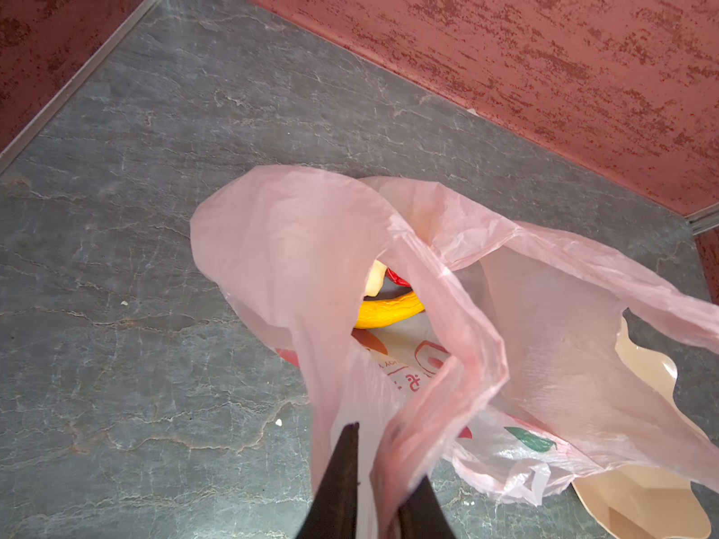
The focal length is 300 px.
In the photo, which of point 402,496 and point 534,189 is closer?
point 402,496

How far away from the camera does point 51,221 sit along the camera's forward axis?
0.324m

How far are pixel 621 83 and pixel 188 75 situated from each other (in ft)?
2.256

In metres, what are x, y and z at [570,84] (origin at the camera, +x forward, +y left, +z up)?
(0.515, -0.374, 0.306)

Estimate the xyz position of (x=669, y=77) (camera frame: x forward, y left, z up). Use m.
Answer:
(0.469, -0.509, 0.294)

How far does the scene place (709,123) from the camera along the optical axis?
0.511 meters

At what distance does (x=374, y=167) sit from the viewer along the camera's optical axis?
462 mm

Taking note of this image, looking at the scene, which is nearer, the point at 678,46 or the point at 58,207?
the point at 58,207

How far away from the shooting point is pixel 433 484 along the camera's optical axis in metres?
0.329

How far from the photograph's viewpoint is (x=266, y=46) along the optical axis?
0.487 metres

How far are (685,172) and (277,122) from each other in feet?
2.692

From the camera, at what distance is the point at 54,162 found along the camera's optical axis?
344 mm

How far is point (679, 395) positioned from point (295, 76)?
2.588 feet

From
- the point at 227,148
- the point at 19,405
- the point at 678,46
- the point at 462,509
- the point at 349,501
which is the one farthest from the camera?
the point at 678,46

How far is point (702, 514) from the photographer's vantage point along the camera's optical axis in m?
0.338

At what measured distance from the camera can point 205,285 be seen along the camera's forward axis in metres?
0.340

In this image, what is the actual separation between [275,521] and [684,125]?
0.852 m
